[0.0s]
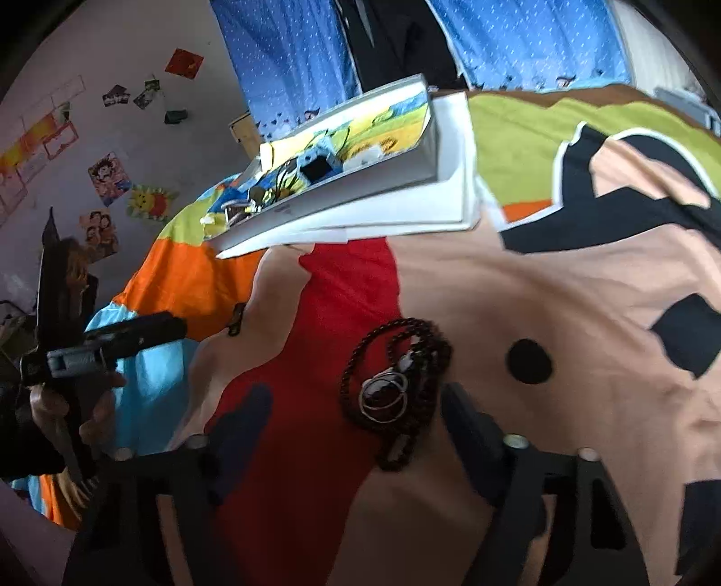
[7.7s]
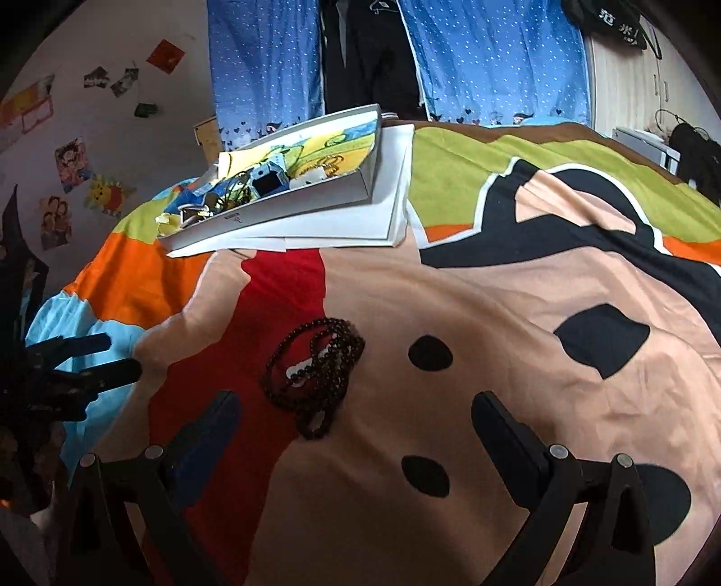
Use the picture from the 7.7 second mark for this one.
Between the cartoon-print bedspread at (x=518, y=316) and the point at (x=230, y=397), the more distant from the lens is the cartoon-print bedspread at (x=518, y=316).
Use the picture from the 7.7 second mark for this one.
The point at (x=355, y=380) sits 18.0 centimetres from the camera.
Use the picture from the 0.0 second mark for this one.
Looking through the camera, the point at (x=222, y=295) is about 31.3 centimetres away.
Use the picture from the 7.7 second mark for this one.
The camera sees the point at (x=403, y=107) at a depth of 91.5 centimetres.
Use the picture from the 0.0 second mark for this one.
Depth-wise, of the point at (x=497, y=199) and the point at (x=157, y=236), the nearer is the point at (x=497, y=199).
